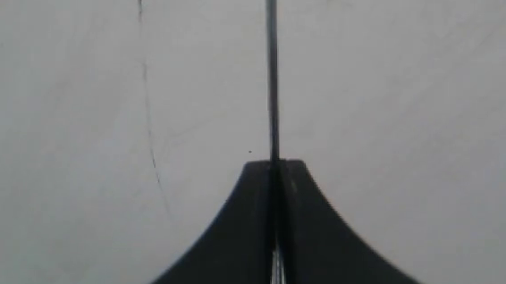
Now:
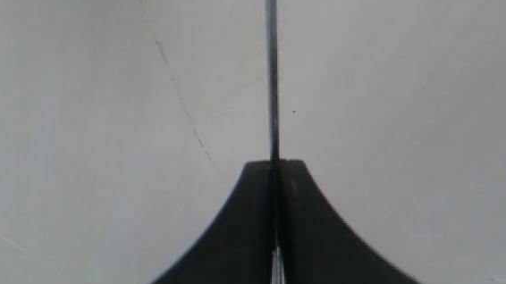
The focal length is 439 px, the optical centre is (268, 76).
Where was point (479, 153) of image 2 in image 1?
[401, 221]
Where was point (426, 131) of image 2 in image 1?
[361, 193]
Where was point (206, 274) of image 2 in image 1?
on the gripper
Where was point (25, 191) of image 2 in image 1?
out of view
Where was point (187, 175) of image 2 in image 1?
[132, 195]
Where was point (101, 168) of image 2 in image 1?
[45, 172]
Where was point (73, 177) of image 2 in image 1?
[12, 175]
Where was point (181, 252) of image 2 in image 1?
[101, 273]
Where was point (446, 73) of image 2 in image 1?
[387, 146]
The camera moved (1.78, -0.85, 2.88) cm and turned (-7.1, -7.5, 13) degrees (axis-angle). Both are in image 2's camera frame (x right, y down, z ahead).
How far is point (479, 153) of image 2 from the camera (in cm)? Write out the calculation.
Match in image 1: (401, 221)
Lens distortion: small
Without the rotation = (401, 221) rotated by (7.1, 7.5, -13) degrees = (486, 129)
Parallax in y = 129 − 153 = -24 px
Pixels from centre = 129 − 76 = 53 px
Depth = (focal length × move down − pixels from centre × move ahead) / parallax = (439 × (-0.85) − 53 × 2.88) / (-24) = (-373.15 − 152.64) / (-24) = -525.79 / (-24) = 21.9 cm
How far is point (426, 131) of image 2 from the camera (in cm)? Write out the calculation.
Match in image 1: (361, 193)
Lens distortion: small
Without the rotation = (361, 193) rotated by (7.1, 7.5, -13) degrees = (439, 110)
Parallax in y = 110 − 131 = -21 px
Pixels from centre = 110 − 76 = 34 px
Depth = (focal length × move down − pixels from centre × move ahead) / parallax = (439 × (-0.85) − 34 × 2.88) / (-21) = (-373.15 − 97.92) / (-21) = -471.07 / (-21) = 22.4 cm
